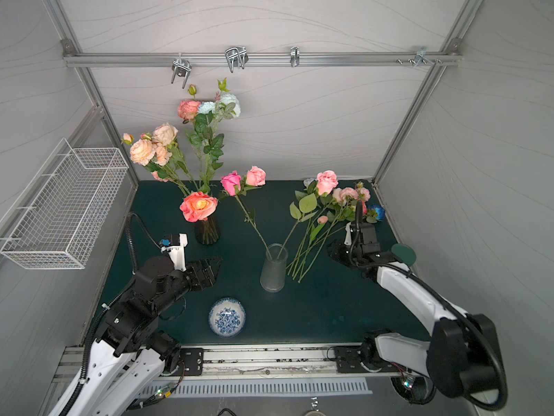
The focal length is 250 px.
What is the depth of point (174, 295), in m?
0.55
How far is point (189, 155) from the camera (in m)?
0.87
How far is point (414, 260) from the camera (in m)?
0.86
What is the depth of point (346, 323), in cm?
82.9
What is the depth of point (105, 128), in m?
1.01
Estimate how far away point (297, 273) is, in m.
0.93
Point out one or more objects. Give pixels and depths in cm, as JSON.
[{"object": "clear ribbed glass vase", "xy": [273, 271], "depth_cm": 85.6}, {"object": "peach pink peony spray", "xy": [155, 149], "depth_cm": 72.1}, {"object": "aluminium base rail", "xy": [220, 361], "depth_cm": 76.3}, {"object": "blue white porcelain bowl", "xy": [227, 317], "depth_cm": 82.8}, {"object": "white wire basket", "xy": [81, 182], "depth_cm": 78.8}]
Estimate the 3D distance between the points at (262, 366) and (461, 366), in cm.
50.2
